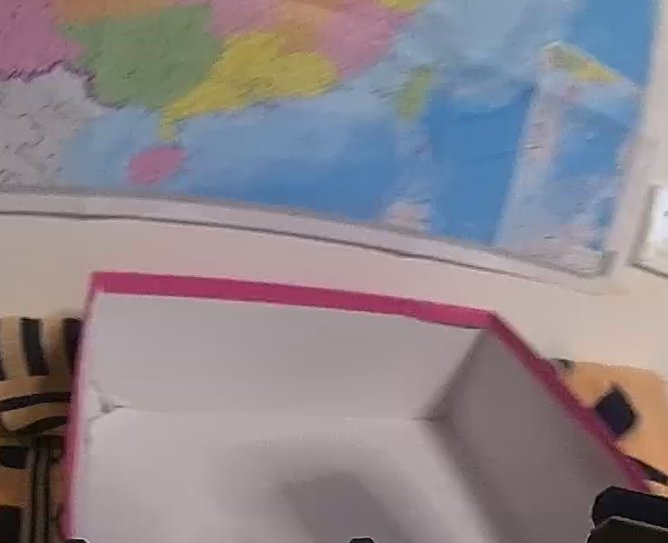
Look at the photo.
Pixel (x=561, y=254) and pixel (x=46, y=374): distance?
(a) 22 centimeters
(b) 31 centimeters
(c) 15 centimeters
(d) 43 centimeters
(d)
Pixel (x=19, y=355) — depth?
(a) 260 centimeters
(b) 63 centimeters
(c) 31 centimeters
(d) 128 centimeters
(c)
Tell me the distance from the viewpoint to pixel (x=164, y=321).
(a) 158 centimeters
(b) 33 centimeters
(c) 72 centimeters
(b)
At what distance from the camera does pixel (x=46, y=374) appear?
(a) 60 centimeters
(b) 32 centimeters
(b)
